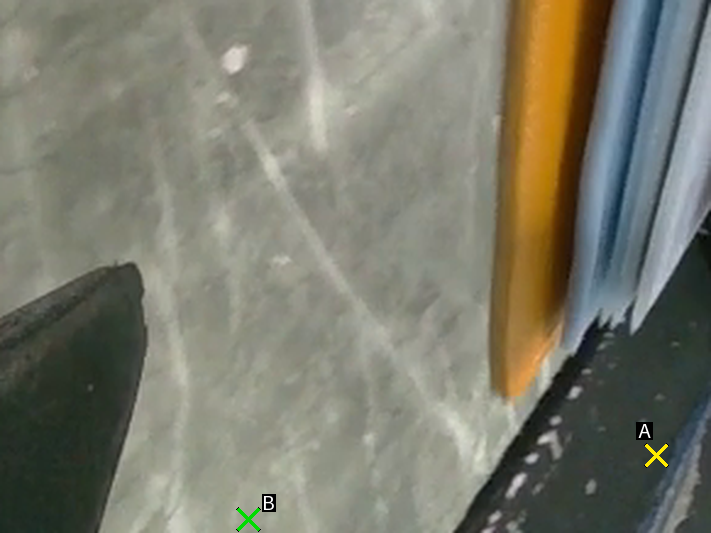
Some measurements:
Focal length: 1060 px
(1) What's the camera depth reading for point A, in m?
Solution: 0.366 m
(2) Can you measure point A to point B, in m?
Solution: 0.186 m
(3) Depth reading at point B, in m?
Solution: 0.231 m
